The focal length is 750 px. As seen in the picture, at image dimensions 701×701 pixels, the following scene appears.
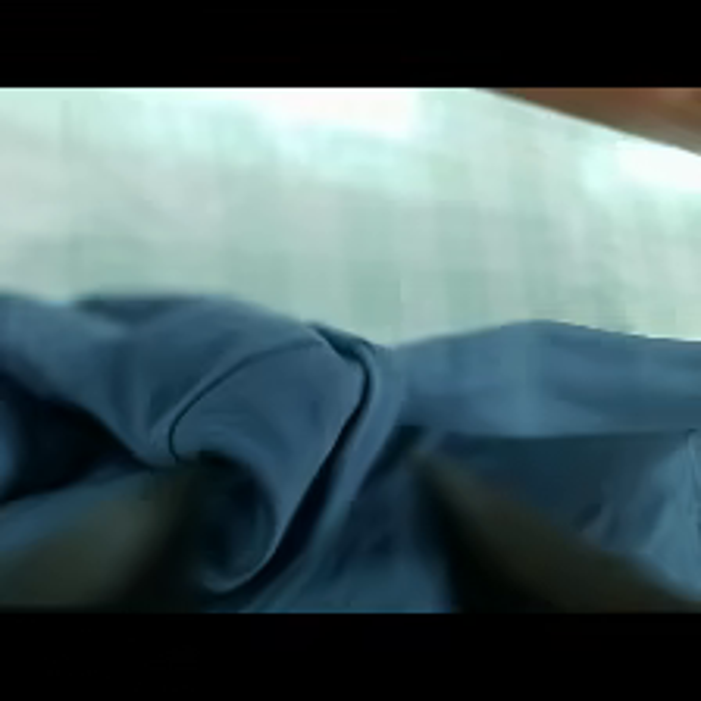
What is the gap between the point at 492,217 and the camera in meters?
0.484

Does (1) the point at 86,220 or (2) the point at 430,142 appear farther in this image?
(2) the point at 430,142

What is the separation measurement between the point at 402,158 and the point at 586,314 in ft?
0.594

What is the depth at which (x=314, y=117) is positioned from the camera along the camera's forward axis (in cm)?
41.2

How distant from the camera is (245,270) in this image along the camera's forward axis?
0.369 m

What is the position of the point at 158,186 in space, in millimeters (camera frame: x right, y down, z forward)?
(-78, -81, 347)

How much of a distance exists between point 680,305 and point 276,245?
0.374 metres

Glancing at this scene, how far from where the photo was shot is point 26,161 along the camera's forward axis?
31.3cm

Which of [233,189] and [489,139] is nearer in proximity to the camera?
[233,189]

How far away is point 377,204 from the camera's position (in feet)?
1.402

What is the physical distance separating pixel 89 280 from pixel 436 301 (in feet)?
0.675

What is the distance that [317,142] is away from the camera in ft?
1.346

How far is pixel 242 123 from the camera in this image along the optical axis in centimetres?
38.3

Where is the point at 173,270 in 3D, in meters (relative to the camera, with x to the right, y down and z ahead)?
(-0.070, -0.042, 0.344)

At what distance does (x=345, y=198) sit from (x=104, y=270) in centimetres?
14.9

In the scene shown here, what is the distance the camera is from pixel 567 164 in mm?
542

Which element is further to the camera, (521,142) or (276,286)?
(521,142)

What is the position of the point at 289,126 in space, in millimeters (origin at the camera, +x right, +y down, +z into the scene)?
(-20, -126, 401)

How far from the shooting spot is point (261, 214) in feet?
1.247

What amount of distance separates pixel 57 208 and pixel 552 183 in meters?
0.349

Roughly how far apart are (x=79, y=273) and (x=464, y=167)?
263 millimetres
